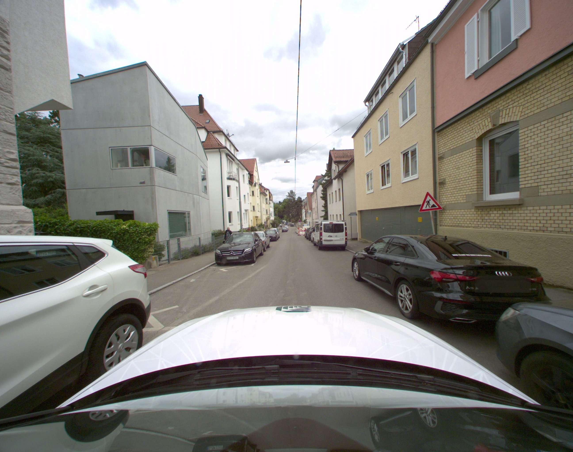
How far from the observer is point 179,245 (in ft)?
43.3

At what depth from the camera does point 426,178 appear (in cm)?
885

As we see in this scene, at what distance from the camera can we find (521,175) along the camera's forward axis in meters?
5.25

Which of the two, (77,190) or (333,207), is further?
(333,207)

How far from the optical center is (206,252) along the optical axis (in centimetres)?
1472

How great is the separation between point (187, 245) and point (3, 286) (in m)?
12.9

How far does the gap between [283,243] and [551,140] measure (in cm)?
1856

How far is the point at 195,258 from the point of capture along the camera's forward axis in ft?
37.7

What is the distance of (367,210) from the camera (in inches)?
663

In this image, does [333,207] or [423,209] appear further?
[333,207]

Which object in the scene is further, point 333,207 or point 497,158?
point 333,207

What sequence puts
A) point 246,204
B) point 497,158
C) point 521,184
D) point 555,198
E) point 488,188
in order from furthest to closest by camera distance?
point 246,204
point 497,158
point 488,188
point 521,184
point 555,198

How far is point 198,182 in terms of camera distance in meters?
16.4

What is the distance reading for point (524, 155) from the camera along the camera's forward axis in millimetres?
5181

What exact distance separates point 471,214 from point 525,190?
1.68m

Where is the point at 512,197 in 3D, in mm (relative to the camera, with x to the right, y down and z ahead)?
(5947, -724, 5754)

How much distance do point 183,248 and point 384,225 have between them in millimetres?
12966

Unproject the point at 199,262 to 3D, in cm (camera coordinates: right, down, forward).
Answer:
(-436, 180, 1021)

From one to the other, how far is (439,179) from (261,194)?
2027 inches

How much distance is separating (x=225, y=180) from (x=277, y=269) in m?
19.8

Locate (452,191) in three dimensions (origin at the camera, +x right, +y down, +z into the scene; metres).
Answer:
(5.69, -1.15, 7.55)

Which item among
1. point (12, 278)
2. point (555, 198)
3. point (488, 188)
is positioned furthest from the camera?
point (488, 188)

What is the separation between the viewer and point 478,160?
21.5ft
